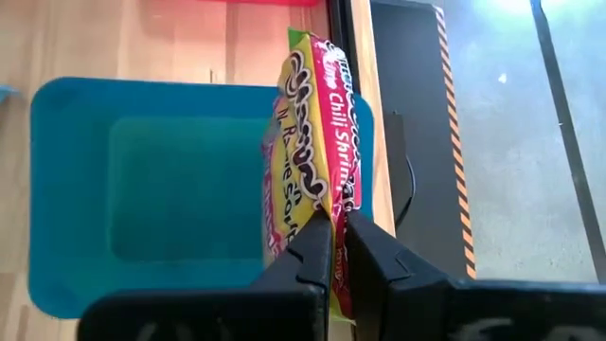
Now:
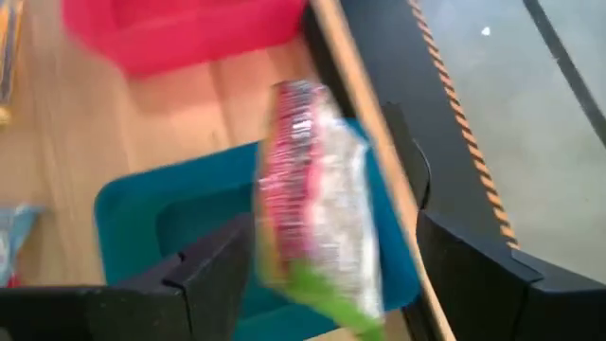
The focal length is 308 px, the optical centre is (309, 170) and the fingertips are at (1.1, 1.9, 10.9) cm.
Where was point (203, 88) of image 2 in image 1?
[213, 27]
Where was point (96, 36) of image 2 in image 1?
out of view
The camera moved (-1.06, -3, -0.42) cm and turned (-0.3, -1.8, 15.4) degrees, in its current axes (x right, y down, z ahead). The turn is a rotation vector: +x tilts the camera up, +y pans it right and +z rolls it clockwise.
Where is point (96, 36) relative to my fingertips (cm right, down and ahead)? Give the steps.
Match in image 1: out of view, so can't triangulate
Depth ≈ 22.4 cm
Right of the camera ≈ -15.8 cm
Down from the camera ≈ -9.9 cm
From the fingertips = (right, down, depth) − fingertips = (-15.8, -9.9, 22.4) − (1.1, 1.9, 10.9) = (-16.9, -11.8, 11.5) cm
Between the fingers? no
